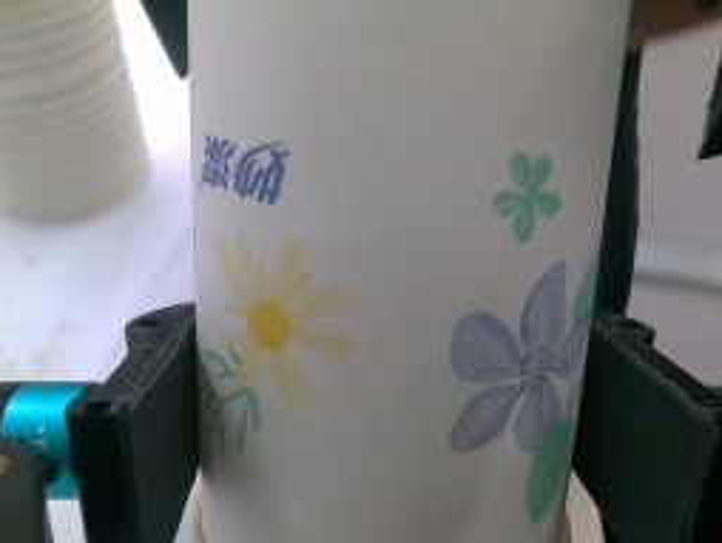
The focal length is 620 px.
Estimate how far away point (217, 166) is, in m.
0.064
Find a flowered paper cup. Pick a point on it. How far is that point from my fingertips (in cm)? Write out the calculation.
Where the fingertips would meet: at (379, 381), depth ~ 11.4 cm
Flowered paper cup: at (393, 328), depth ~ 6.1 cm
Ahead = object depth - fingertip depth = 6.1 - 11.4 = -5.3 cm
Right of the fingertips ~ -0.3 cm
Down from the fingertips ~ -0.9 cm
Total distance = sqrt(ahead**2 + right**2 + down**2) = sqrt((-5.3)**2 + (-0.3)**2 + (-0.9)**2) = 5.4 cm
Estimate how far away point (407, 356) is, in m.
0.062
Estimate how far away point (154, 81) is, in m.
0.338
